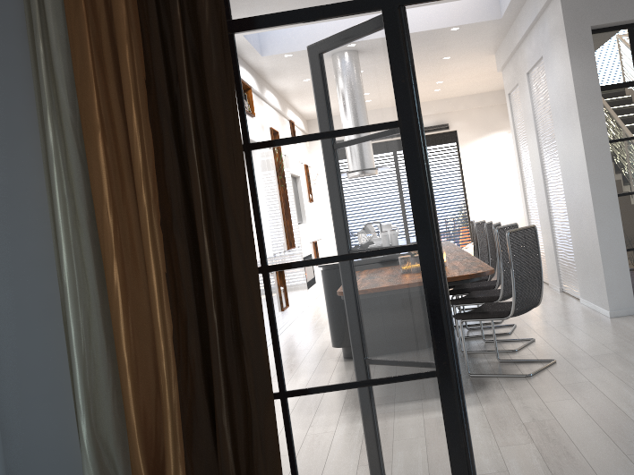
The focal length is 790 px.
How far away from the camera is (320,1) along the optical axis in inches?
128

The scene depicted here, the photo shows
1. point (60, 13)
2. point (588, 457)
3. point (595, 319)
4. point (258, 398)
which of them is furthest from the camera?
point (595, 319)

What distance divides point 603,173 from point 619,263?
33.4 inches

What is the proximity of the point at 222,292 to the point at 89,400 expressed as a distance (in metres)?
0.66

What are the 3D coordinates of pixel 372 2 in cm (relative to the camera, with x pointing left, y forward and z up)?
(-23, 323, 97)

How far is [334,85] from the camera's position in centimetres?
327

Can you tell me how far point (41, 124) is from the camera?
3.13 meters

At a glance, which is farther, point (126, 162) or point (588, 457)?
point (588, 457)

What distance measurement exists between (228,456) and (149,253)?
2.62 ft

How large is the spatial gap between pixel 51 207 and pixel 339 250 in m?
1.14

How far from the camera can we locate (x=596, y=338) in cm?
638

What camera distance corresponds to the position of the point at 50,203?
3.13m

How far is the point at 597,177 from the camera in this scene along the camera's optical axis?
7198mm

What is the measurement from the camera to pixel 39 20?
122 inches

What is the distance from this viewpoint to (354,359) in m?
3.30

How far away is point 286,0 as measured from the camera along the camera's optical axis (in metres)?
3.28

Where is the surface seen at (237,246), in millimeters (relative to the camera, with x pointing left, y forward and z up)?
(289, 2935, -31)

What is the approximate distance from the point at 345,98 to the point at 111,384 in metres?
1.45

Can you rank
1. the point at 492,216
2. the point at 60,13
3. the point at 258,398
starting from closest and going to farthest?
the point at 258,398 < the point at 60,13 < the point at 492,216

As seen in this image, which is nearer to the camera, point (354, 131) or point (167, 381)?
point (167, 381)

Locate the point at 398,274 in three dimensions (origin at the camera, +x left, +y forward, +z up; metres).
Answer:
(-0.34, 3.26, -0.15)

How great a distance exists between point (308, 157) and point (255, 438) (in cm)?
113

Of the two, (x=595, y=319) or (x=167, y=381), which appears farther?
(x=595, y=319)
